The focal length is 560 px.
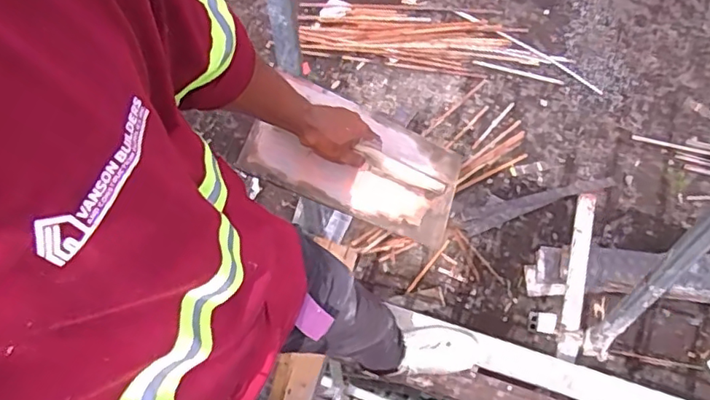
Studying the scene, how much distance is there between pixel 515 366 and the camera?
1.363 metres

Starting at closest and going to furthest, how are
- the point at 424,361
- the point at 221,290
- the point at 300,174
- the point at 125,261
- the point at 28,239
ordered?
the point at 28,239, the point at 125,261, the point at 221,290, the point at 300,174, the point at 424,361

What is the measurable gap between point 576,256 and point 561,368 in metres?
0.311

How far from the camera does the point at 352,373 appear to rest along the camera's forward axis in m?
2.737

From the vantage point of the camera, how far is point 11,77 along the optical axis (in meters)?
0.223

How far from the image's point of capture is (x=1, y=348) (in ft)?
0.846

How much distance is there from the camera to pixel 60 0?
0.788 feet

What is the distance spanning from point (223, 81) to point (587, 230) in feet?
4.176

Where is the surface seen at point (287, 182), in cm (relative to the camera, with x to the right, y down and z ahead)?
(-9.6, -2.5, 80.0)

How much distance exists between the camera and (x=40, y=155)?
9.43 inches

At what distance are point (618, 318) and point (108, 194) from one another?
4.104 feet

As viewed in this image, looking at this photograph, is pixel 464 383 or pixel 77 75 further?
pixel 464 383

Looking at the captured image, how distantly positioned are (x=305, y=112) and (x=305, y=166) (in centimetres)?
15.1

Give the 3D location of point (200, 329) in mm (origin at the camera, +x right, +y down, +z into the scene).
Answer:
(-116, 97, 421)

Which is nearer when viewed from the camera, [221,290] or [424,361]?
[221,290]

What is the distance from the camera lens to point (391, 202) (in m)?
0.868

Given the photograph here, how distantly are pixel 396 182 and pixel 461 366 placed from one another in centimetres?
66.9

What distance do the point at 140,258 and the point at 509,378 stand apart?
3.992 feet

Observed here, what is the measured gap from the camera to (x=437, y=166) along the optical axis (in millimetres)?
907

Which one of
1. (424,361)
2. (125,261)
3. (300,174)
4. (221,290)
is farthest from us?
(424,361)

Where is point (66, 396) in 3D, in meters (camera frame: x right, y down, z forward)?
(-0.160, 0.109, 0.312)

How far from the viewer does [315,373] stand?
1.335m

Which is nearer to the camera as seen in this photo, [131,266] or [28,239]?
[28,239]
